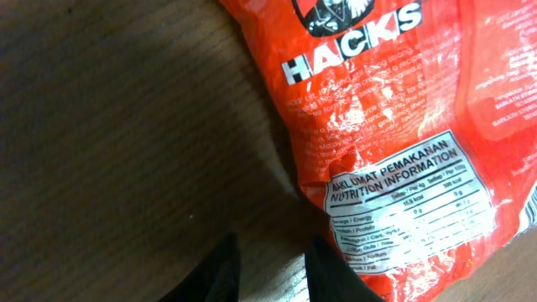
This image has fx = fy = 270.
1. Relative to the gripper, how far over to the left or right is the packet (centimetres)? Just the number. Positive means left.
-3.4
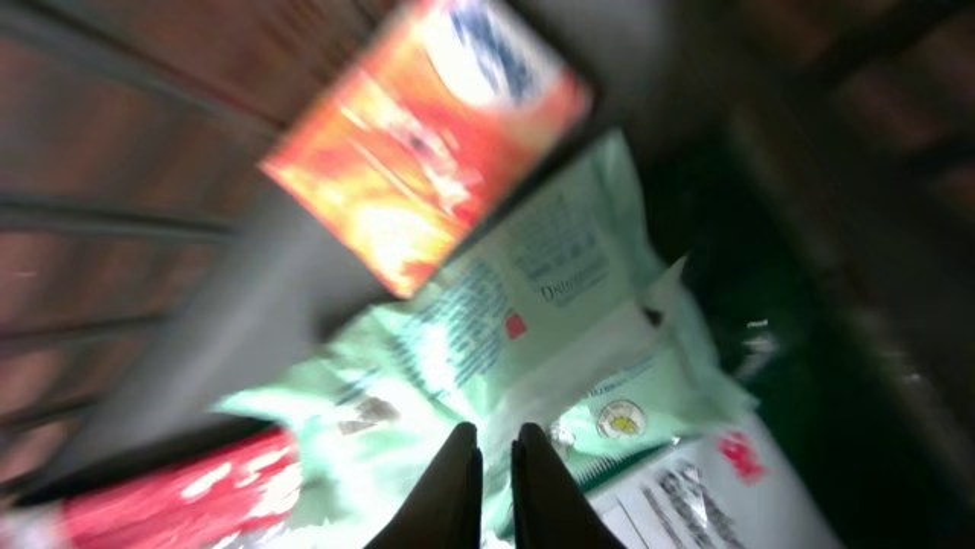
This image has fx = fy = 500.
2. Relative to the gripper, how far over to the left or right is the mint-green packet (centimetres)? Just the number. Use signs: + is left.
-0.9
